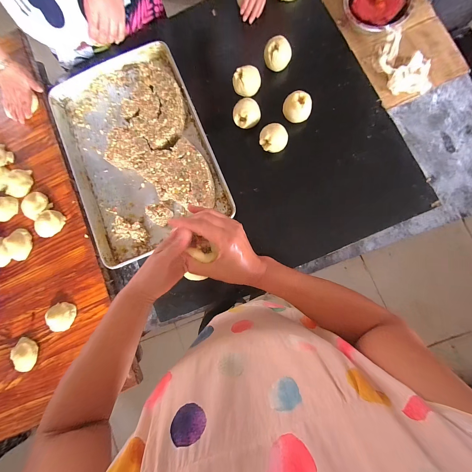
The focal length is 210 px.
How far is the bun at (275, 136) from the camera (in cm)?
60.3
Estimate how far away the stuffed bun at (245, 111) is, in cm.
62.3
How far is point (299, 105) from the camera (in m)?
0.575
